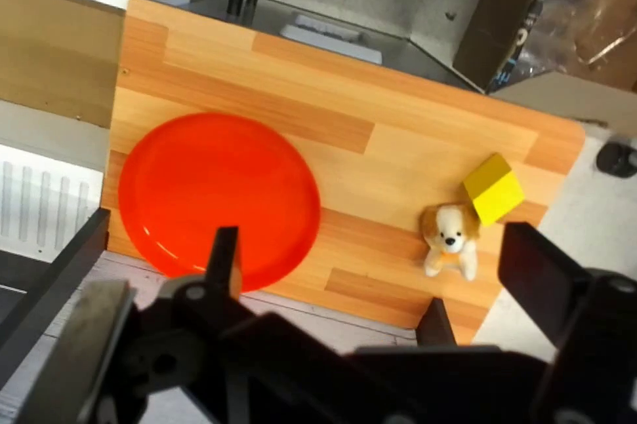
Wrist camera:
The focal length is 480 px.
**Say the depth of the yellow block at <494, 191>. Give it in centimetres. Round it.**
40 centimetres

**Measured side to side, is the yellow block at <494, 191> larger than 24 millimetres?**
Yes

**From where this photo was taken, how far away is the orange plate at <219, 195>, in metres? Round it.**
0.45 metres

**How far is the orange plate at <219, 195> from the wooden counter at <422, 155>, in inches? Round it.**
7 inches

